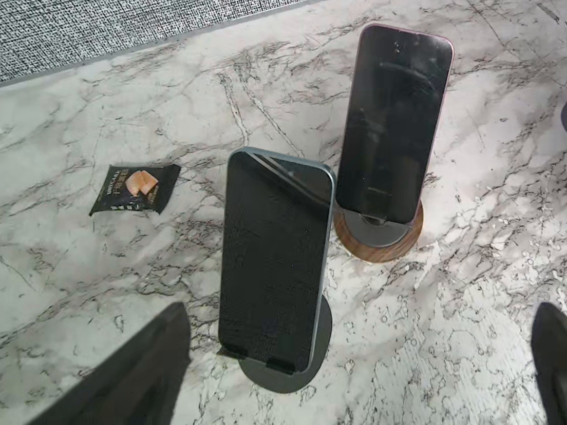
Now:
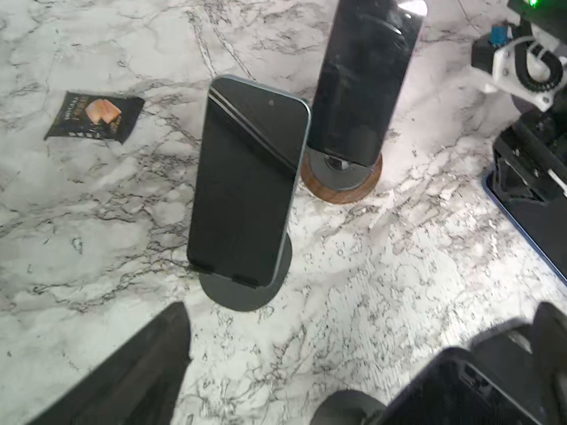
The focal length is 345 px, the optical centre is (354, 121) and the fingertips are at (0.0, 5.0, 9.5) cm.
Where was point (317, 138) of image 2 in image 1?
[346, 195]
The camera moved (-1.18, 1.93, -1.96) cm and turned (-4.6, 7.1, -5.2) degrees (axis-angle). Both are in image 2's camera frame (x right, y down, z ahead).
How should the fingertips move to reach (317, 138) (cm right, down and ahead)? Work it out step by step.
In image 1: (346, 195)
Lens distortion: small, but non-square pixels can throw off triangulation
Depth by eye ≈ 30.9 cm
Right of the camera = (x - centre x) × depth / focal length = (317 - 354) × 30.9 / 345 = -3.3 cm
Down from the camera = (y - centre y) × depth / focal length = (138 - 121) × 30.9 / 345 = 1.5 cm
From the fingertips = (right, down, depth) - fingertips = (-3.3, 1.5, 30.9) - (0.0, 5.0, 9.5) = (-3.3, -3.5, 21.4) cm
Between the fingers? no
